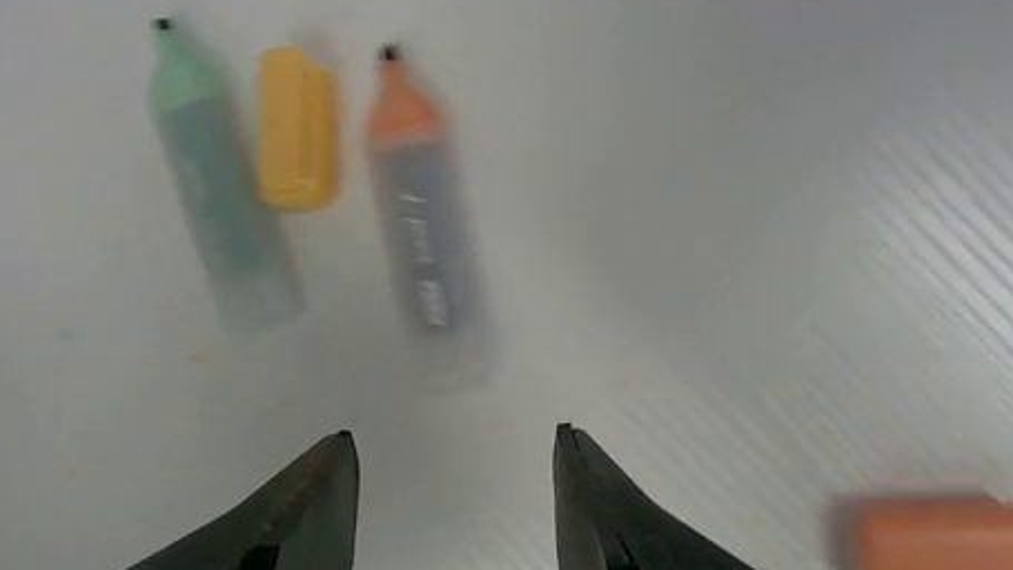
Planning a pinch grasp: is the short yellow eraser at (294, 87) narrower than the 4 centimeters finger gap? Answer yes or no. yes
Estimate the true distance between the green marker at (192, 103) and the short yellow eraser at (294, 87). ~4.1 centimeters
what length is the green marker ~10.1 centimeters
